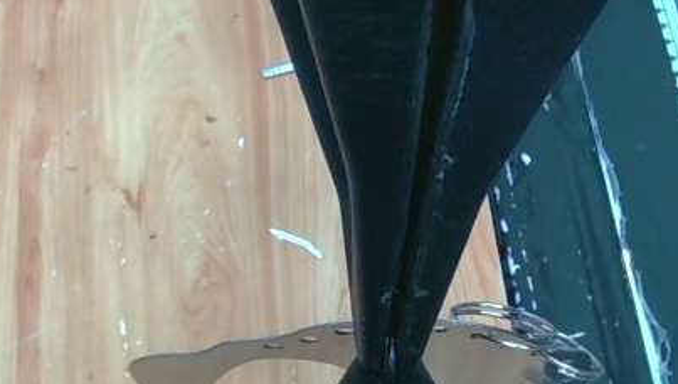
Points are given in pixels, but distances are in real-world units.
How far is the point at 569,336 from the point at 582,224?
0.063 metres

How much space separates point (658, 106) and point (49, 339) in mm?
368

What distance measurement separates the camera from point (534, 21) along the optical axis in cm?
7.8

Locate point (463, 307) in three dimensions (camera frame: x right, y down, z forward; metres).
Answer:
(0.065, 0.060, 0.371)

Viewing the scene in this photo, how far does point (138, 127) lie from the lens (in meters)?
0.453

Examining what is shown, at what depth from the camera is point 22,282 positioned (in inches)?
16.66

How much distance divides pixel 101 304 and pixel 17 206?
8.4 cm

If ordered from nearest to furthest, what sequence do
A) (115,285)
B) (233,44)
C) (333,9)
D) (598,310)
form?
(333,9) → (598,310) → (115,285) → (233,44)

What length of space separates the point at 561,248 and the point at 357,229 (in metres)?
0.317

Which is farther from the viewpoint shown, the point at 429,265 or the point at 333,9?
the point at 429,265

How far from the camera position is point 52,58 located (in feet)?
1.575

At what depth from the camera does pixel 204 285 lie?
0.408m

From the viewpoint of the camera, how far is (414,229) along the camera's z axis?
0.099 m

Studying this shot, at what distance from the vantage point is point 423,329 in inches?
4.35

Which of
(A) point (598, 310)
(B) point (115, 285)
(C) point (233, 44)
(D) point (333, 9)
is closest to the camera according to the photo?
(D) point (333, 9)

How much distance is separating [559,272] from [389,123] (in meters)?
0.324

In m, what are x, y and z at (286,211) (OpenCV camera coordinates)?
(-0.029, 0.012, 0.419)

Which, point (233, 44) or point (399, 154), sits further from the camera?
point (233, 44)

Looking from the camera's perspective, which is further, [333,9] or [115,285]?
[115,285]

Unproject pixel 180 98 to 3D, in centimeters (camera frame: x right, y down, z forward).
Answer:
(-9.5, -5.6, 45.7)

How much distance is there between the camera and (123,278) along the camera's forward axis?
416mm

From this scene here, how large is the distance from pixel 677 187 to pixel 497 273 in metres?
0.112

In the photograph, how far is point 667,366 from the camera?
35.4 cm
